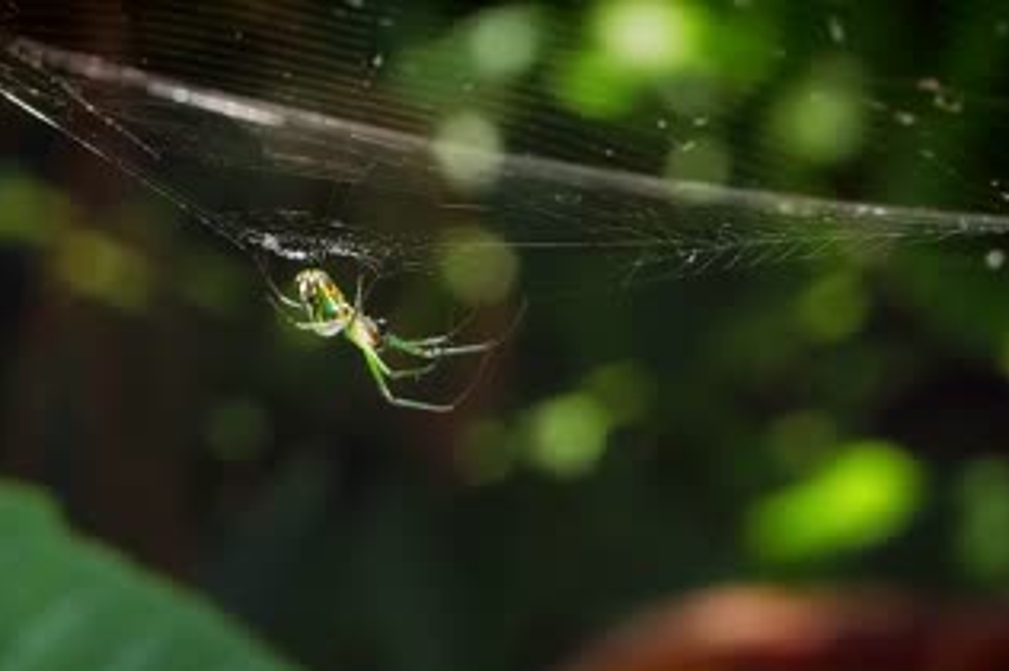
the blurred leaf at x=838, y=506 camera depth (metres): 0.780
